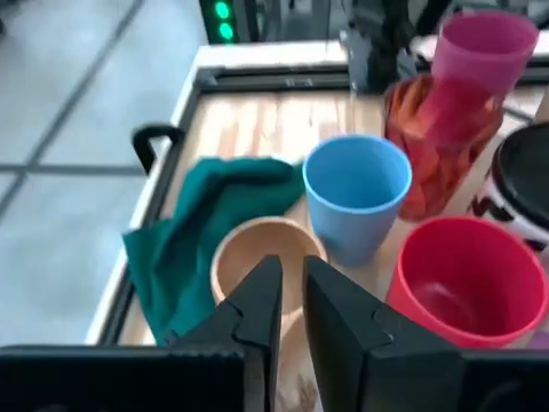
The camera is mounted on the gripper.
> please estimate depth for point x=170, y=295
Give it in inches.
Approx. 18.8 inches.
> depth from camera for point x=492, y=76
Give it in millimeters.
Approx. 309 millimeters.
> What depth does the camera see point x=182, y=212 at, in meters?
Approx. 0.494 meters.
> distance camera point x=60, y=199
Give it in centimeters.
Approx. 183.8 centimeters.
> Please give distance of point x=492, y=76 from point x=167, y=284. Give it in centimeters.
Approx. 42.1 centimeters.
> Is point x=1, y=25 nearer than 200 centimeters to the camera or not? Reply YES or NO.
NO.
